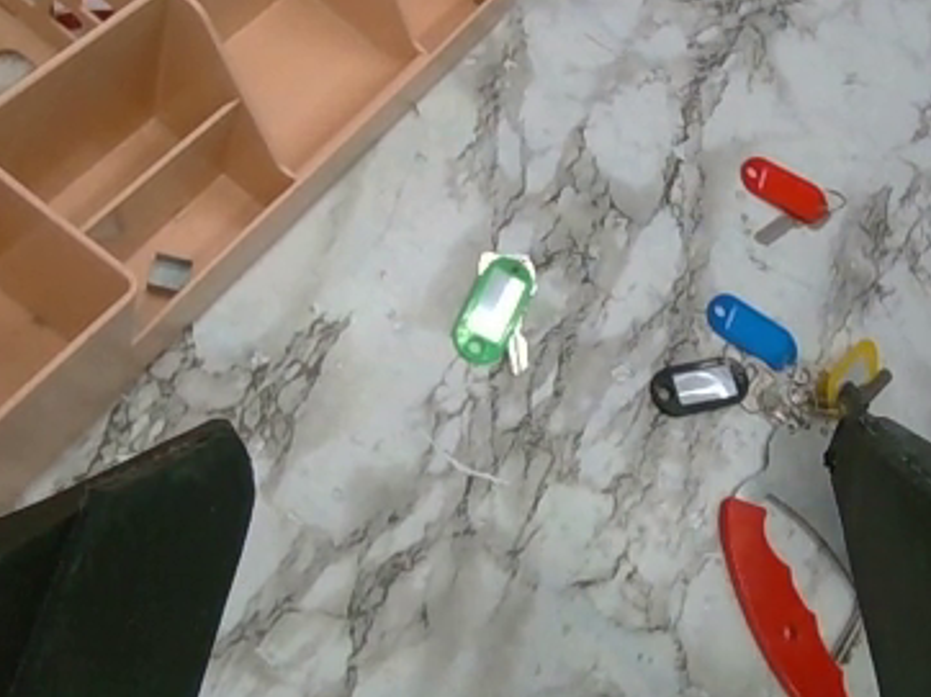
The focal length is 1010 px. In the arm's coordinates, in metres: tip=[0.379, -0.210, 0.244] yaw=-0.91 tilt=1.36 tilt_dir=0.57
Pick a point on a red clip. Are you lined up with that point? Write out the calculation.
Red clip: pixel (795, 196)
Spot straight below the gripper: (290, 648)
Gap right in the image ≈ 0.216 m
Gap up in the image ≈ 0.226 m
Image right, in the arm's axes = (cos(yaw), sin(yaw)) = (cos(-0.91), sin(-0.91)) = (0.614, -0.790)
Image up, in the arm's axes = (-sin(yaw), cos(yaw)) = (0.790, 0.614)
Move = gap right · image right + gap up · image up = 0.216 · (0.614, -0.790) + 0.226 · (0.790, 0.614) = (0.311, -0.032) m
Goal = tip + move = (0.379, -0.210) + (0.311, -0.032) = (0.690, -0.242) m
Length of the move = √(0.311² + (-0.032)²) = 0.313 m
Lined up (within 0.02 m)? 0.313 ≥ 0.02, so no
